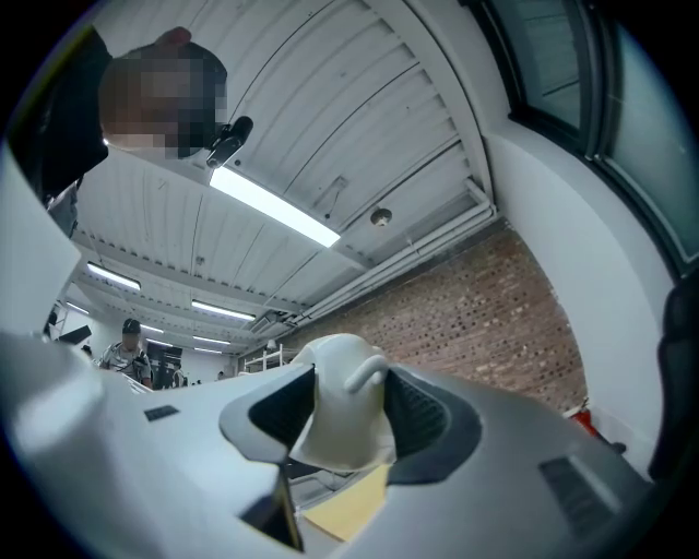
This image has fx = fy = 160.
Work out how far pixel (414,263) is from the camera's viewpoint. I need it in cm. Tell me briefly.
From the viewpoint of this photo, pixel (414,263) is 204.9 cm away.

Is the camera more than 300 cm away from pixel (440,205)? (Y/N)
N

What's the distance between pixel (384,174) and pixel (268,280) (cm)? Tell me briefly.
The Euclidean distance from pixel (384,174) to pixel (268,280) measures 222.1 cm.

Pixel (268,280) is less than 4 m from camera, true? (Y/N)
Y

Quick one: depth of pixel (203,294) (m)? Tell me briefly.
The distance between the lens and pixel (203,294) is 2.494 m.

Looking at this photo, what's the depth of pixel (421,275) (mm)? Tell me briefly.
In this image, the depth of pixel (421,275) is roughly 2054 mm.

